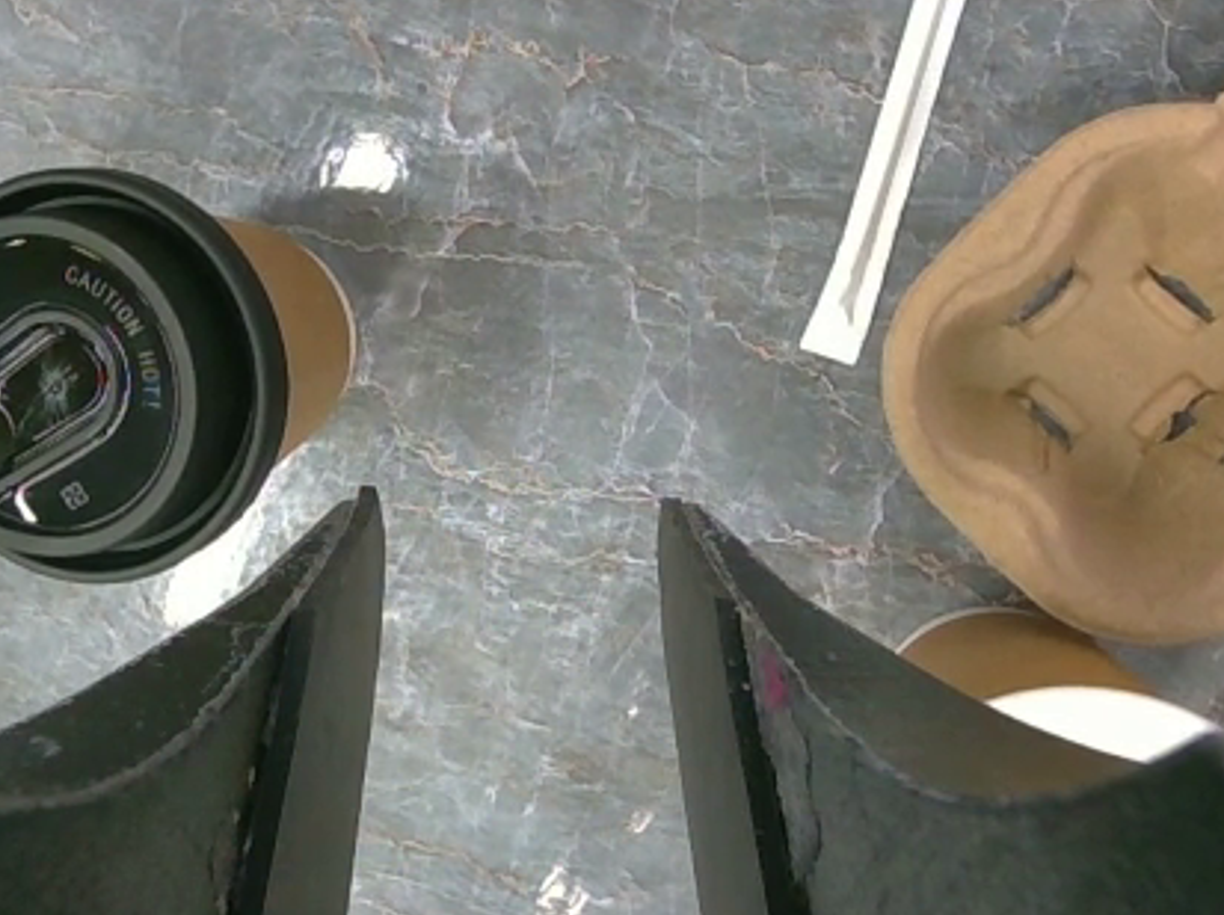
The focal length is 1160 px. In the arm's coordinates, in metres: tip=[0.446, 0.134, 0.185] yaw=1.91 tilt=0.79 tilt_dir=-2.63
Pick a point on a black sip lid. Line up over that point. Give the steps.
Black sip lid: pixel (81, 374)
Going straight down, the gripper lands at: (637, 389)
Offset right in the image ~ -0.104 m
Offset up in the image ~ 0.013 m
Image right, in the arm's axes = (cos(yaw), sin(yaw)) = (cos(1.91), sin(1.91)) = (-0.333, 0.943)
Image up, in the arm's axes = (-sin(yaw), cos(yaw)) = (-0.943, -0.333)
Move = offset right * image right + offset up * image up = -0.104 * (-0.333, 0.943) + 0.013 * (-0.943, -0.333) = (0.022, -0.102) m
Target = tip + move = (0.446, 0.134) + (0.022, -0.102) = (0.468, 0.032) m
Distance to move = sqrt(0.022**2 + (-0.102)**2) = 0.104 m
Already lined up (within 0.02 m)? 0.104 >= 0.02, so no
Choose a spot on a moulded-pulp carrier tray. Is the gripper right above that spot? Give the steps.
Moulded-pulp carrier tray: pixel (1207, 365)
Going straight down, the gripper lands at: (637, 389)
Offset right in the image ~ 0.142 m
Offset up in the image ~ 0.008 m
Image right, in the arm's axes = (cos(yaw), sin(yaw)) = (cos(1.91), sin(1.91)) = (-0.333, 0.943)
Image up, in the arm's axes = (-sin(yaw), cos(yaw)) = (-0.943, -0.333)
Move = offset right * image right + offset up * image up = 0.142 * (-0.333, 0.943) + 0.008 * (-0.943, -0.333) = (-0.055, 0.131) m
Target = tip + move = (0.446, 0.134) + (-0.055, 0.131) = (0.391, 0.265) m
Distance to move = sqrt((-0.055)**2 + 0.131**2) = 0.142 m
Lined up (within 0.02 m)? 0.142 >= 0.02, so no
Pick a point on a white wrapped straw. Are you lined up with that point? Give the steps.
White wrapped straw: pixel (940, 7)
Going straight down, the gripper lands at: (637, 389)
Offset right in the image ~ 0.077 m
Offset up in the image ~ 0.097 m
Image right, in the arm's axes = (cos(yaw), sin(yaw)) = (cos(1.91), sin(1.91)) = (-0.333, 0.943)
Image up, in the arm's axes = (-sin(yaw), cos(yaw)) = (-0.943, -0.333)
Move = offset right * image right + offset up * image up = 0.077 * (-0.333, 0.943) + 0.097 * (-0.943, -0.333) = (-0.117, 0.040) m
Target = tip + move = (0.446, 0.134) + (-0.117, 0.040) = (0.329, 0.174) m
Distance to move = sqrt((-0.117)**2 + 0.040**2) = 0.124 m
Lined up (within 0.02 m)? 0.124 >= 0.02, so no
